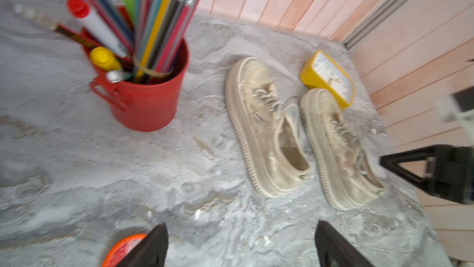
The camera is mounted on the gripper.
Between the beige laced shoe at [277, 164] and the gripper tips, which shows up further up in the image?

the beige laced shoe at [277, 164]

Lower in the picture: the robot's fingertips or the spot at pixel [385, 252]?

the spot at pixel [385, 252]

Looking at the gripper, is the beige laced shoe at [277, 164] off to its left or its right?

right

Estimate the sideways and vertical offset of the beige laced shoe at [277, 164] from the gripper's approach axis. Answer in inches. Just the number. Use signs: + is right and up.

(2.0, -2.8)

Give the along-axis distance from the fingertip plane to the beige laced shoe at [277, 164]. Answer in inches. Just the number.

5.8

